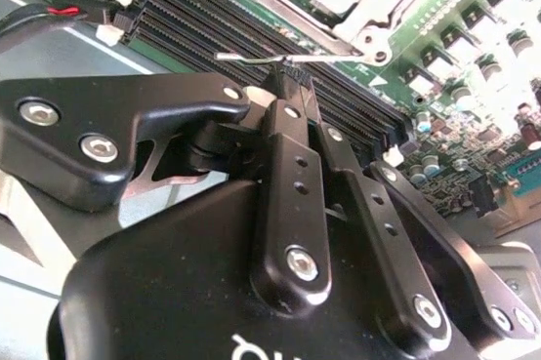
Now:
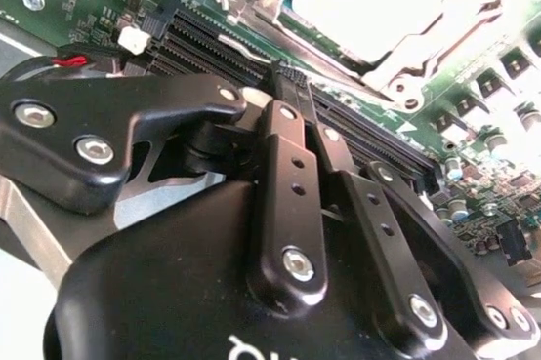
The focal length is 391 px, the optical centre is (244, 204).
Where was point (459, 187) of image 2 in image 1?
[430, 143]
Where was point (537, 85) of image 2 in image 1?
[495, 36]
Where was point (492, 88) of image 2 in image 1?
[453, 39]
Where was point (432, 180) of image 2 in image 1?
[402, 133]
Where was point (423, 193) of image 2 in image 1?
[395, 146]
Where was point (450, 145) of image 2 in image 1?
[419, 99]
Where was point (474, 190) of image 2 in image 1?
[444, 146]
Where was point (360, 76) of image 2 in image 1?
[331, 29]
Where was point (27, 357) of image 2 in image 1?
[23, 261]
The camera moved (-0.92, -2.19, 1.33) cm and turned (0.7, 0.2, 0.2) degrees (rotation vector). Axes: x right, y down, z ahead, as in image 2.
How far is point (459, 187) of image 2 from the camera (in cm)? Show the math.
In image 1: (430, 143)
Lens distortion: small
Corrected for the turn = (430, 143) rotated by (-0.7, -0.2, -0.2) degrees = (428, 147)
Parallax in y = 147 - 187 = -40 px
Pixels from centre = 147 - 204 = -57 px
Depth = (focal length * move down - pixels from centre * move ahead) / parallax = (391 * (-2.19) - (-57) * 1.33) / (-40) = (-856.29 - (-75.81)) / (-40) = -780.48 / (-40) = 19.5 cm
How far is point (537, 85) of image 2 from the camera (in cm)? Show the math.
In image 1: (495, 36)
Lens distortion: too large to triangulate
Estimated depth ≈ 13.9 cm
